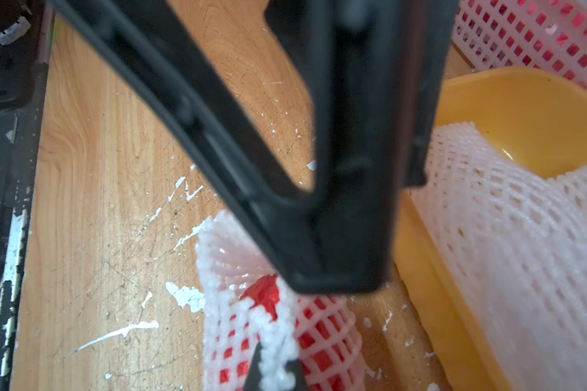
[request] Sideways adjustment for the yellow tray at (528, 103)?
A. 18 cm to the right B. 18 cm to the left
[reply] A
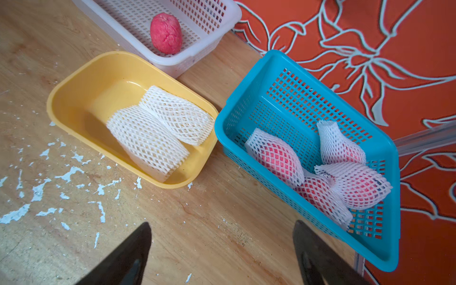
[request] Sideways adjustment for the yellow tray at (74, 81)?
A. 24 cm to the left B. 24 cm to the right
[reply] A
